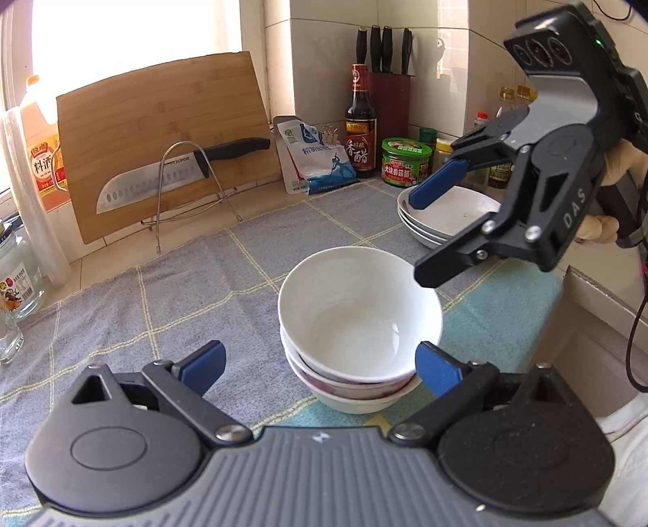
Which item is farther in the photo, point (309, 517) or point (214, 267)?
point (214, 267)

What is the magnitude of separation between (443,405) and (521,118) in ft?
0.69

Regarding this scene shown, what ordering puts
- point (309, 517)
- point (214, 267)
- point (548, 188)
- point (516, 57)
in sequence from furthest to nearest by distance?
point (214, 267), point (516, 57), point (548, 188), point (309, 517)

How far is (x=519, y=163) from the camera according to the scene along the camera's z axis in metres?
0.13

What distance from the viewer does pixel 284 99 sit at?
0.59 metres

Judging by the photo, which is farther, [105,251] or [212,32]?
[212,32]

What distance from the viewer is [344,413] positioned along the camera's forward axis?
22.9 centimetres

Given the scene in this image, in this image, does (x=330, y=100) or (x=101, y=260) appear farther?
(x=330, y=100)

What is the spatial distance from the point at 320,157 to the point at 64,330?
52.8 centimetres

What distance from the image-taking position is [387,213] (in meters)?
0.50

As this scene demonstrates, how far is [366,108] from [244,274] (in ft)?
1.40

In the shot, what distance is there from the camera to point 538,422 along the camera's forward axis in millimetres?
54

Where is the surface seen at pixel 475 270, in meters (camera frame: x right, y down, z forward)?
(0.200, 0.001, 0.366)

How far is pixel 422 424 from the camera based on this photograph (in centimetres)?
6.3

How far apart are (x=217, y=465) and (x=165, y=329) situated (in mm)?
299

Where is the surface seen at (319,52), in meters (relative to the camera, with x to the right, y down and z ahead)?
(-0.008, -0.473, 0.544)

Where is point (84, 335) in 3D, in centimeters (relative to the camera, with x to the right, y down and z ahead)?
(-29.5, 8.1, 28.6)

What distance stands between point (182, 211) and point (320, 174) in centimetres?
26.8

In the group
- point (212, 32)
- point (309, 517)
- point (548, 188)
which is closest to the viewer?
point (309, 517)

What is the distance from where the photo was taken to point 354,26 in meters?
0.55

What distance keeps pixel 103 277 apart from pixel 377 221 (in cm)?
44.0

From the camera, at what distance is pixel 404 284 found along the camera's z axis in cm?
21.9

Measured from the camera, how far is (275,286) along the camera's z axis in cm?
36.0
